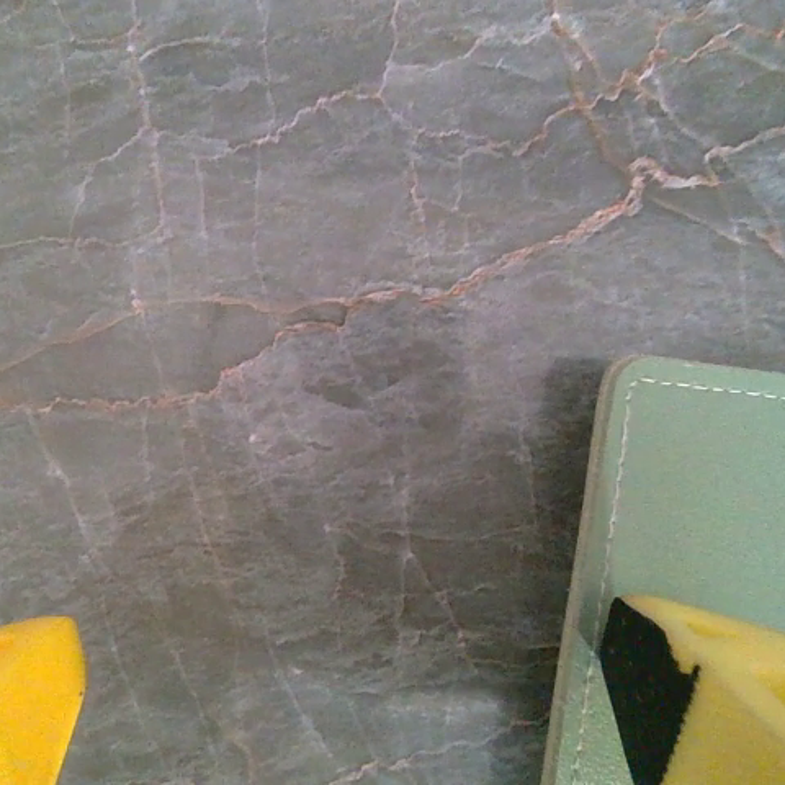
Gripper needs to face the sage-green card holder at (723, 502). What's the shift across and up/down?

59 millimeters to the right, 14 millimeters up

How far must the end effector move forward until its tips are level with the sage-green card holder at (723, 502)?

about 13 millimeters

